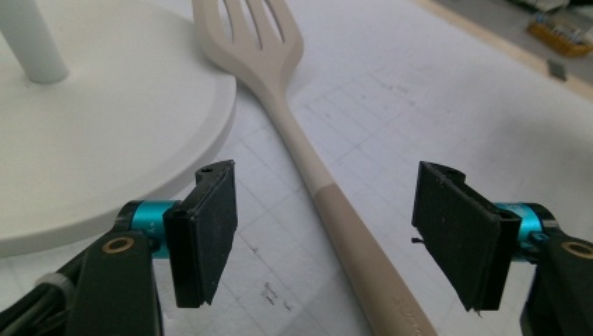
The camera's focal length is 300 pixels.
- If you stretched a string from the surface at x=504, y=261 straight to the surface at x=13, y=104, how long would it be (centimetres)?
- Around 21.9 centimeters.
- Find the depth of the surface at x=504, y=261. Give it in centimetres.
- Around 6.9 centimeters.
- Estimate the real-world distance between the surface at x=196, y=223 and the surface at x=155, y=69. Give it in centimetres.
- Around 16.0 centimeters.
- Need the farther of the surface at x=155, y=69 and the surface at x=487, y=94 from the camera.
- The surface at x=487, y=94.
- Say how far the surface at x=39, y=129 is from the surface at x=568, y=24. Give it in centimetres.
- Around 319.3 centimeters.
